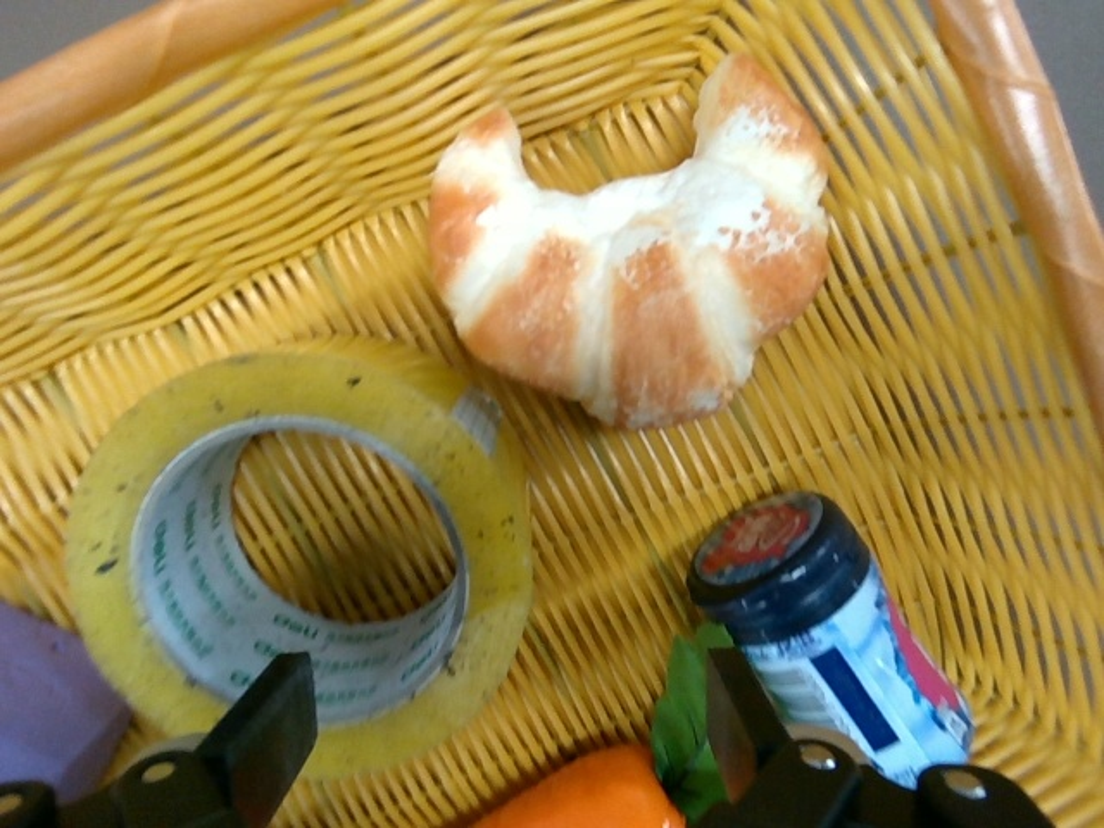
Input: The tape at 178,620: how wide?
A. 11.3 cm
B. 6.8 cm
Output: A.
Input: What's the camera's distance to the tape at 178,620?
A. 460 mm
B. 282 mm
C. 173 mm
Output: C.
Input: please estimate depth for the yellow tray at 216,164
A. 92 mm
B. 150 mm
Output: B.
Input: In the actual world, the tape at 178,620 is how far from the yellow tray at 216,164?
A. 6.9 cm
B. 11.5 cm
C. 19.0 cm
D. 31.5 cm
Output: B.
